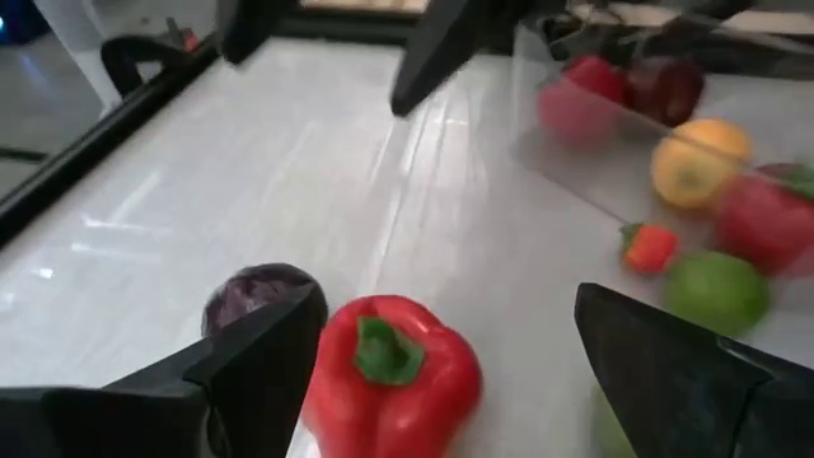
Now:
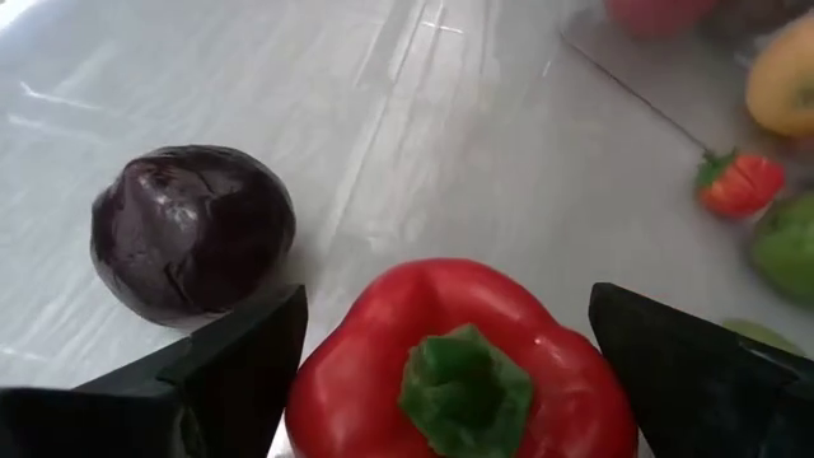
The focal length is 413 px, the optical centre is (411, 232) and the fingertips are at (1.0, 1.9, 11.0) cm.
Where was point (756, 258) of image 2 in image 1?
[667, 303]
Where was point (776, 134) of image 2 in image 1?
[681, 207]
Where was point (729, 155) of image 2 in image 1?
[636, 230]
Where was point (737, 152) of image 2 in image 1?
[639, 226]
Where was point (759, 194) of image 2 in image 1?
[657, 256]
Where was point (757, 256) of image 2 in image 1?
[667, 301]
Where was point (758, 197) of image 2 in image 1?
[657, 259]
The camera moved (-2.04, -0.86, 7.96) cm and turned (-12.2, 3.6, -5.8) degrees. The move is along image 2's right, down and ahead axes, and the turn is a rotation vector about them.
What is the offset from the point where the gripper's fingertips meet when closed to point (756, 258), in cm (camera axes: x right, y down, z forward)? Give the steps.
Same point in image 1: (667, 303)
Lens distortion: small
Corrected for the turn = (667, 303) rotated by (12.2, -3.6, 5.8) degrees = (624, 236)
Parallax in x = 624 - 756 = -132 px
Pixels from centre = 624 - 411 = 213 px
Depth = (focal length * move right - pixels from centre * move ahead) / parallax = (413 * (-2.04) - 213 * 7.96) / (-132) = (-842.52 - 1695.48) / (-132) = -2538 / (-132) = 19.2 cm
Right of the camera: about 16.3 cm
Down from the camera: about 1.2 cm
From the fingertips = (right, down, depth) - fingertips = (16.3, 1.2, 19.2) - (1.0, 1.9, 11.0) = (15.3, -0.7, 8.2) cm
Would closing now pinch that exact spot? no
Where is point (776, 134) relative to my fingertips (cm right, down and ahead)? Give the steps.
Same point in image 1: (681, 207)
Lens distortion: small
Corrected for the turn = (681, 207) rotated by (12.2, -3.6, 5.8) degrees = (658, 145)
Parallax in x = 658 - 776 = -118 px
Pixels from centre = 658 - 411 = 247 px
Depth = (focal length * move right - pixels from centre * move ahead) / parallax = (413 * (-2.04) - 247 * 7.96) / (-118) = (-842.52 - 1966.12) / (-118) = -2808.64 / (-118) = 23.8 cm
Right of the camera: about 21.3 cm
Down from the camera: about -5.8 cm
From the fingertips = (right, down, depth) - fingertips = (21.3, -5.8, 23.8) - (1.0, 1.9, 11.0) = (20.3, -7.7, 12.8) cm
Would closing now pinch that exact spot? no
